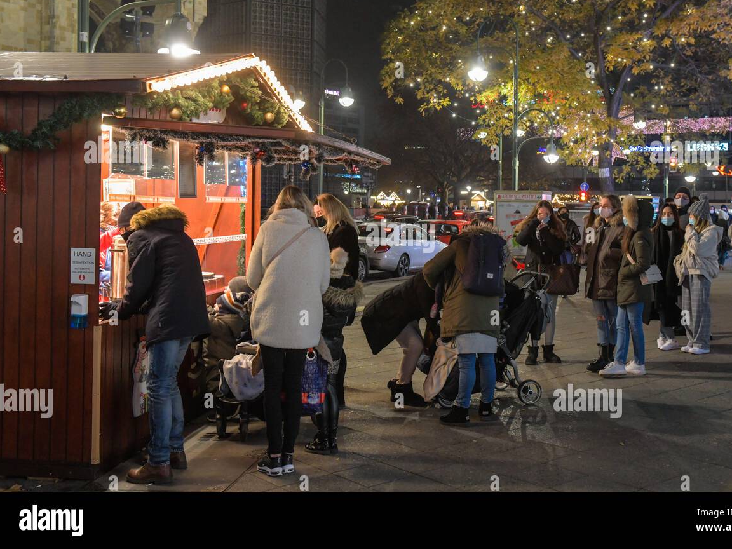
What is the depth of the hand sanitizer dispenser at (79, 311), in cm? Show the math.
Endpoints: (79, 294), (79, 329)
Physical size ≈ 23.3 cm
Size in pixels = 329 − 294 = 35 px
Focal length ≈ 820 px
Depth = focal length × physical size / size in pixels = 820 × 23.3 / 35 = 545.9 cm
